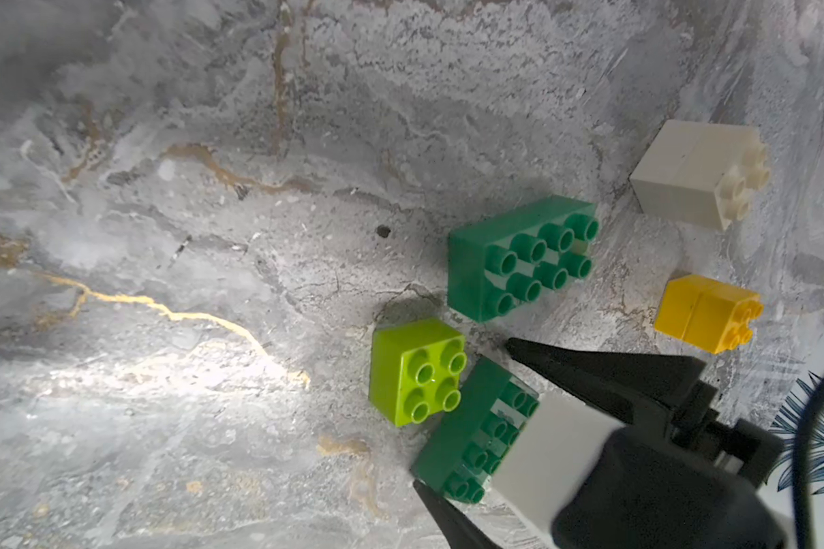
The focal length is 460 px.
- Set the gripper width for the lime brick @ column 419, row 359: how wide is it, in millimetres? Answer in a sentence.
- The lime brick @ column 419, row 359 has a width of 37mm.
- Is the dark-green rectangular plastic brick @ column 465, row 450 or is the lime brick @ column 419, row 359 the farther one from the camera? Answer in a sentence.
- Between the dark-green rectangular plastic brick @ column 465, row 450 and the lime brick @ column 419, row 359, the greater distance from the camera belongs to the dark-green rectangular plastic brick.
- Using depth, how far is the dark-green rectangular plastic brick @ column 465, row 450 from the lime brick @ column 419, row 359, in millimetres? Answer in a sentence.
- Going straight from the dark-green rectangular plastic brick @ column 465, row 450 to the lime brick @ column 419, row 359 covers 64mm.
